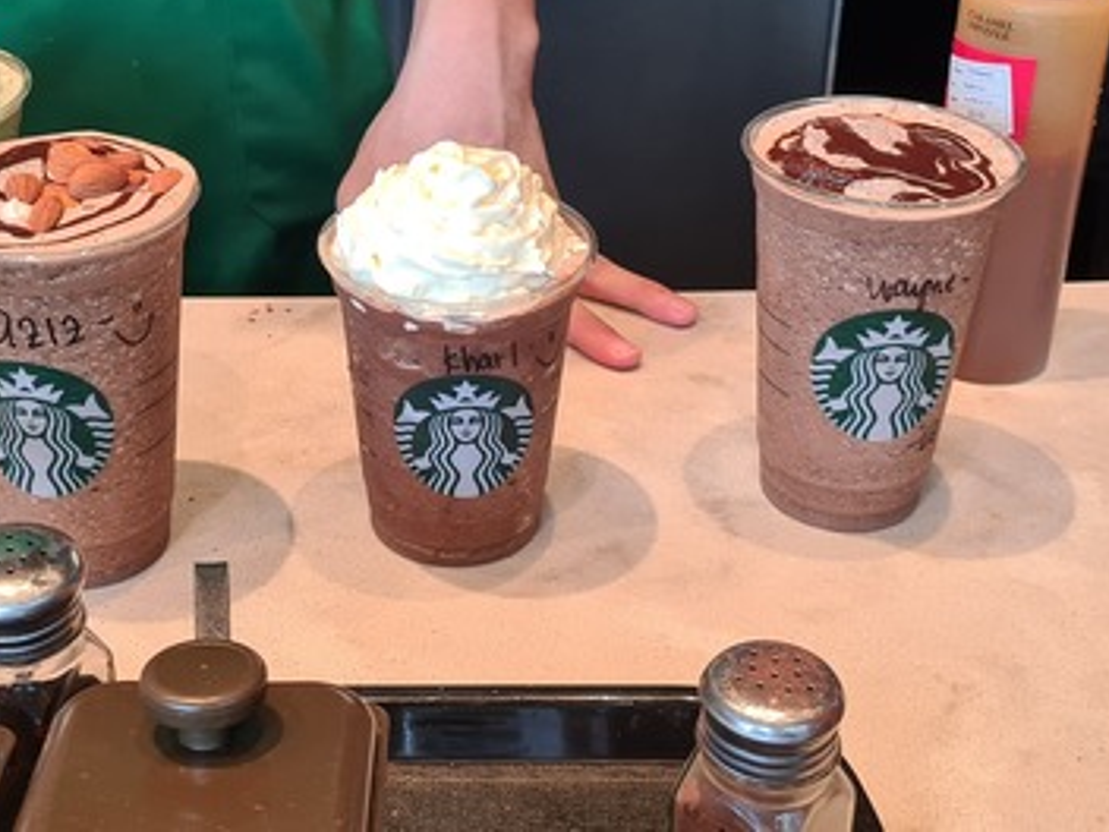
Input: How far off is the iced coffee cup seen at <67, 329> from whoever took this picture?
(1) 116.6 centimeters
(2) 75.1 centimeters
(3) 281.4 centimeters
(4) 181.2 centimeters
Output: 2
